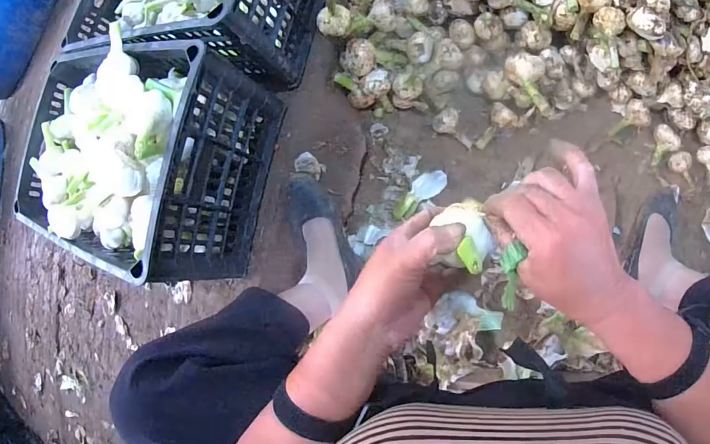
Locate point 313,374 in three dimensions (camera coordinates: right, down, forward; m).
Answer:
(-0.033, 0.113, 0.292)

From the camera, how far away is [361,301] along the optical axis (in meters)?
0.299

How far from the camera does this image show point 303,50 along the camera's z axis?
24.79 inches

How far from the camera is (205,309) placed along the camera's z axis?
66.1cm

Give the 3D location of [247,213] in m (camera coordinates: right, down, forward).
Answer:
(-0.168, -0.013, 0.622)

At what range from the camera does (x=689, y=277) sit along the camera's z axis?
0.445m

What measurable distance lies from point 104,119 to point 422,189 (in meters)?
0.502

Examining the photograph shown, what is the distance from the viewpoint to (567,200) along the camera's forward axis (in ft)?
0.809

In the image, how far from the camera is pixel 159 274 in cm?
45.2

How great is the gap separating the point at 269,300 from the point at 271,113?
300 millimetres

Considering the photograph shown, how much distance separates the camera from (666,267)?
1.564 feet

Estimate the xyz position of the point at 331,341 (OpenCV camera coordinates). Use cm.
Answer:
(-1.9, 8.8, 29.6)

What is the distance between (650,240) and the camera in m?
0.526

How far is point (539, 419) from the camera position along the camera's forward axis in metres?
0.223

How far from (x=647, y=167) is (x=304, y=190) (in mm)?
599

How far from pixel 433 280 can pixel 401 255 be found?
0.054 metres
